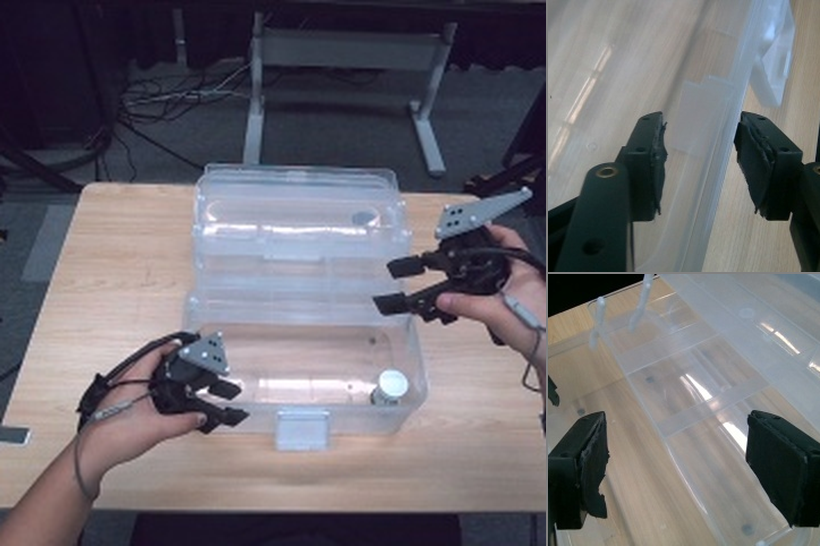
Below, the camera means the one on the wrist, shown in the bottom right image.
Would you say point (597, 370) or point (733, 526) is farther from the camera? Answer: Point (597, 370)
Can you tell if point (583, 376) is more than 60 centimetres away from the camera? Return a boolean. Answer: False
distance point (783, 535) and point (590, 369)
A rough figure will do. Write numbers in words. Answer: Thirty-seven centimetres
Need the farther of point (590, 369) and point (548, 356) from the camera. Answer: Point (590, 369)
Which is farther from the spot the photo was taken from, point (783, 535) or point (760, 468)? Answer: Point (783, 535)
